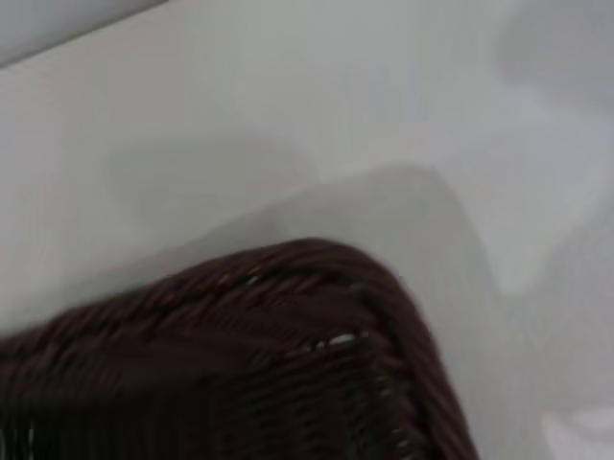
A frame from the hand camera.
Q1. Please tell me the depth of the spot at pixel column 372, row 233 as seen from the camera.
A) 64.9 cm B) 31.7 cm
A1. B)

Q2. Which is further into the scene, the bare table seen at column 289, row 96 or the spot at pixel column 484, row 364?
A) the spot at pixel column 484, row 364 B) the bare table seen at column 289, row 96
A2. B)

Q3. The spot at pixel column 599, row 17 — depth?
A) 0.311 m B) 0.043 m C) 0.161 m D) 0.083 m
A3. A)

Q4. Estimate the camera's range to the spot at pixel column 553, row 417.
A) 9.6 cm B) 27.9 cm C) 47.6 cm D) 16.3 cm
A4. B)

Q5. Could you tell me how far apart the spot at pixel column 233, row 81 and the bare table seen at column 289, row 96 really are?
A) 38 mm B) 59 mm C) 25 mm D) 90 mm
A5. A)

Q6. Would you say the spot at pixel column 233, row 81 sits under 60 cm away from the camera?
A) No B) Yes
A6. B)

